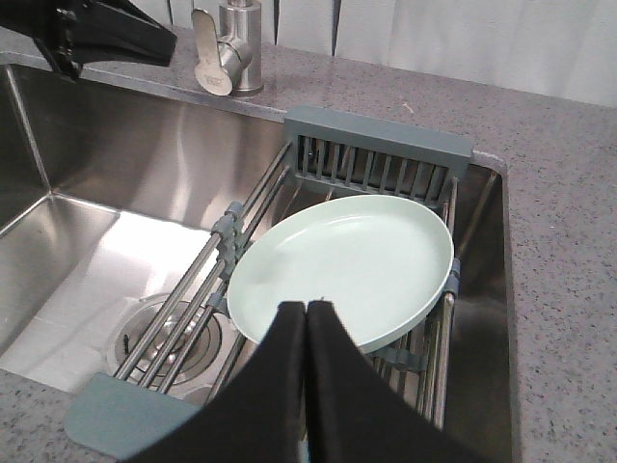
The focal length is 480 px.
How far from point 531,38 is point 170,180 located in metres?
0.466

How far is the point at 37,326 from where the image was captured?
1.731 ft

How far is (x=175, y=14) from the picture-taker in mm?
688

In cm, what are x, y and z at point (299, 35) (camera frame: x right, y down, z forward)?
(-1.5, -24.3, 64.7)

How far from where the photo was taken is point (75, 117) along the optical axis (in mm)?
598

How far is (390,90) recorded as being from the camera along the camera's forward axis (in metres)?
0.577

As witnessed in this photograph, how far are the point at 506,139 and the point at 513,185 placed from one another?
8.6cm

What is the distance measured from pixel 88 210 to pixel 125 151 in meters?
0.118

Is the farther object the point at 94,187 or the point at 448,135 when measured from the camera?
the point at 94,187

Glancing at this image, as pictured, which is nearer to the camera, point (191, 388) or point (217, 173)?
point (191, 388)

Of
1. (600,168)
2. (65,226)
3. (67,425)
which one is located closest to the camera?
(67,425)

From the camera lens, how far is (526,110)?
0.558 meters

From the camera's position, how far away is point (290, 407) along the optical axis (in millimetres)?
73

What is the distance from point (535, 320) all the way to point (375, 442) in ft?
0.945

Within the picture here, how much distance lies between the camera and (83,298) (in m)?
0.561

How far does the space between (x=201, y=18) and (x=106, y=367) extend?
1.169 feet

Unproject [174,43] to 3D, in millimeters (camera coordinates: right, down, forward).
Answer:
(-104, -132, 370)

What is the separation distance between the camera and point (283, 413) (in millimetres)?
71

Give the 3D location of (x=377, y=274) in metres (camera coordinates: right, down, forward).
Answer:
(0.054, 0.046, 0.387)

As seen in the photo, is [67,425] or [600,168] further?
[600,168]

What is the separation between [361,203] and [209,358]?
23.8 centimetres

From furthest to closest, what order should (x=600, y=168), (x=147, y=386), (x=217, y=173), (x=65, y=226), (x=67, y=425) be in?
(x=65, y=226) → (x=217, y=173) → (x=600, y=168) → (x=147, y=386) → (x=67, y=425)

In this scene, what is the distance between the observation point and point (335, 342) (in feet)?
0.313
